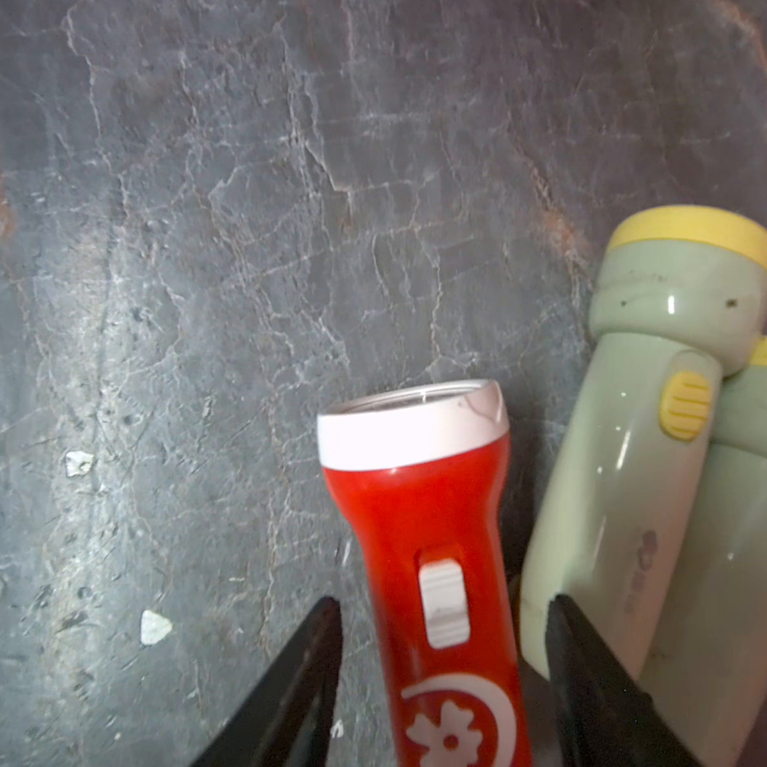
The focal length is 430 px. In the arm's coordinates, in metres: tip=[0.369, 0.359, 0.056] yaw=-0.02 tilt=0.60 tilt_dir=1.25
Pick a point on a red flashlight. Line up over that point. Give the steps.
Red flashlight: pixel (421, 519)
Going straight down, the gripper lands at: (434, 617)
Error right in the picture ~ -0.004 m
Error up in the picture ~ 0.022 m
Picture right, in the arm's axes = (cos(yaw), sin(yaw)) = (cos(-0.02), sin(-0.02)) = (1.000, -0.020)
Picture up, in the arm's axes = (-sin(yaw), cos(yaw)) = (0.020, 1.000)
Move = error right * picture right + error up * picture up = -0.004 * (1.000, -0.020) + 0.022 * (0.020, 1.000) = (-0.004, 0.022) m
New position = tip + move = (0.369, 0.359) + (-0.004, 0.022) = (0.365, 0.381) m
Length of the move = sqrt((-0.004)**2 + 0.022**2) = 0.022 m
Lined up already (within 0.02 m)? 0.022 >= 0.02, so no
